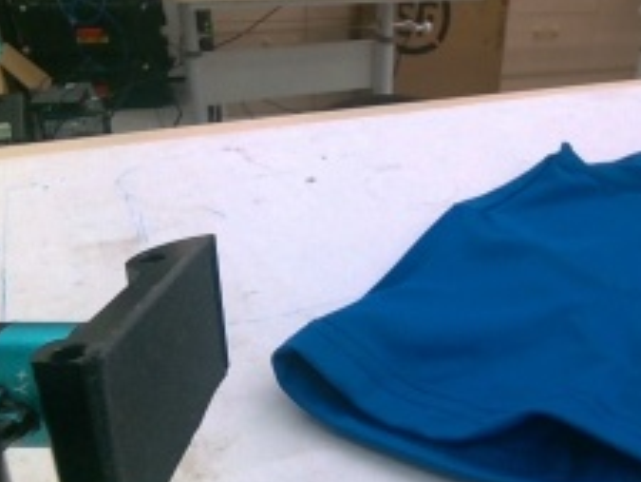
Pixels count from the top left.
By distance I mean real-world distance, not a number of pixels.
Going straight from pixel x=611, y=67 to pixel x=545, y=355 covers 3.036 metres.
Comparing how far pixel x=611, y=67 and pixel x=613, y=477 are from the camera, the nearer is pixel x=613, y=477.
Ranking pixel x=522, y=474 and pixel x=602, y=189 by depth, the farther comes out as pixel x=602, y=189.
